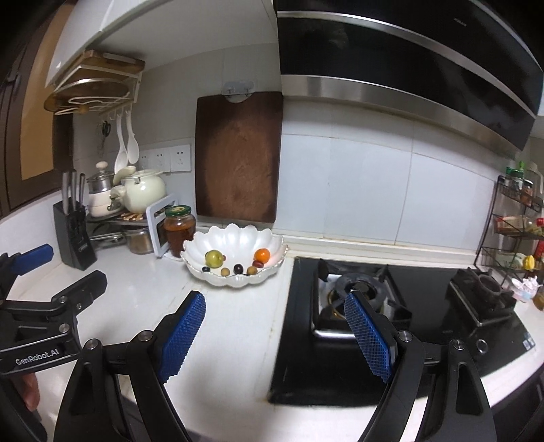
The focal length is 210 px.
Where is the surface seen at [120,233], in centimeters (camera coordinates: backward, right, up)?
(-59.3, -54.6, 0.0)

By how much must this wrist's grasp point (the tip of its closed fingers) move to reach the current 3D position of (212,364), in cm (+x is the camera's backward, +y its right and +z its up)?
(-16.1, -10.7, -18.3)

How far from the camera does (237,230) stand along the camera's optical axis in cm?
66.4

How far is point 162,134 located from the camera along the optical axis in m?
0.60

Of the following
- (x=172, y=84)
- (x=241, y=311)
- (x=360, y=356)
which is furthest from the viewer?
(x=172, y=84)

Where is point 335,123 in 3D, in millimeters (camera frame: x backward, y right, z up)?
(-514, 170, 308)

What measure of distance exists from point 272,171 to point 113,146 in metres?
0.61

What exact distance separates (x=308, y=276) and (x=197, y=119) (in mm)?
566

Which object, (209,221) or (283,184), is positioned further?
(209,221)

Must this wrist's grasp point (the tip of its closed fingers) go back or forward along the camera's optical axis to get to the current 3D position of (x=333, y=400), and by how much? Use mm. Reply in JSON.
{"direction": "forward", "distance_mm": 101}

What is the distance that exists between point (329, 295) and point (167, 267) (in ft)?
1.48

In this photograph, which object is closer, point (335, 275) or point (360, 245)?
point (335, 275)

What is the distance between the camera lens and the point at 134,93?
45.1 cm

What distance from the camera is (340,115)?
19.69 inches

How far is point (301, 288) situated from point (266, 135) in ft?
1.35

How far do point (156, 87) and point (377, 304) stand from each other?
3.053ft

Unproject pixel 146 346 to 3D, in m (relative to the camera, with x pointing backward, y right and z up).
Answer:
(-0.064, -0.052, -0.046)

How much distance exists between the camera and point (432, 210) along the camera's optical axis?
55.4cm

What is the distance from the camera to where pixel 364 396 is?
23.0 centimetres

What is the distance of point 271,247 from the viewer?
61.8cm

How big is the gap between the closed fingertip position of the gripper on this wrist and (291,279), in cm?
41.1

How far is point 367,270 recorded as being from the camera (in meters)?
0.49

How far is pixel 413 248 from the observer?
0.61m

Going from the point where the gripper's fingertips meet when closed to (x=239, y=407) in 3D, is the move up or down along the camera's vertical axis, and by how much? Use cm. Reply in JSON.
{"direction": "down", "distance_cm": 21.5}

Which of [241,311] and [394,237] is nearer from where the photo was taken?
[241,311]

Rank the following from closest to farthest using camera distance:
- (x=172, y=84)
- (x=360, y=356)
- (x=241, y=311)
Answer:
(x=360, y=356), (x=241, y=311), (x=172, y=84)

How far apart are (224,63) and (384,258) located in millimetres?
817
